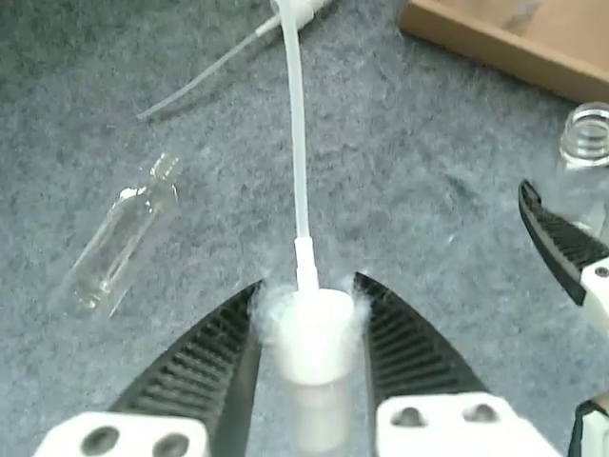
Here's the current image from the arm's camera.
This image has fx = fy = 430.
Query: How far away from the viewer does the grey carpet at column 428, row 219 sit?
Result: Approx. 0.271 m
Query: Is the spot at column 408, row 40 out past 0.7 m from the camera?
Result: No
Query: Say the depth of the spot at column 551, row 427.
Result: Approx. 0.278 m
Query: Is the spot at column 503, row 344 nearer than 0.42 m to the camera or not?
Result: Yes
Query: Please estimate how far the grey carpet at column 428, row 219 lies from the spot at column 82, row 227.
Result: Approx. 0.223 m
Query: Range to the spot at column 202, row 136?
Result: Approx. 0.273 m
